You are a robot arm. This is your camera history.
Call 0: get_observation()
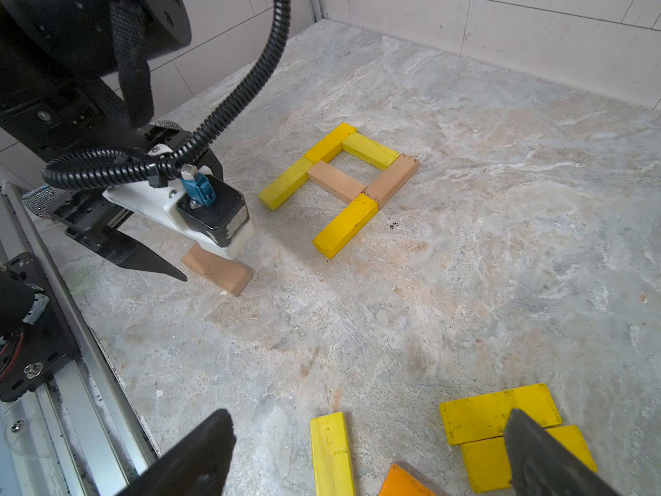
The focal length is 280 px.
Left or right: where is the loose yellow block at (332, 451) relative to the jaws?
left
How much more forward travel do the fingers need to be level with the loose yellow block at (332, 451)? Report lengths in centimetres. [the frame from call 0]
7.7 centimeters
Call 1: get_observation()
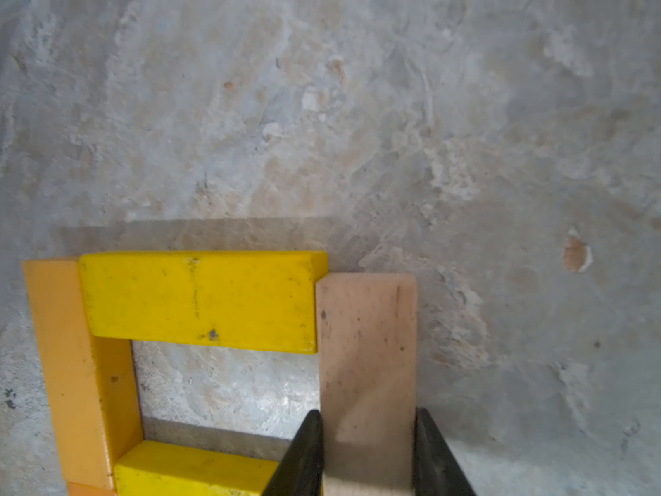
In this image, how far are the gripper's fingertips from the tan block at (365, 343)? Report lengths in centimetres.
3.2 centimeters
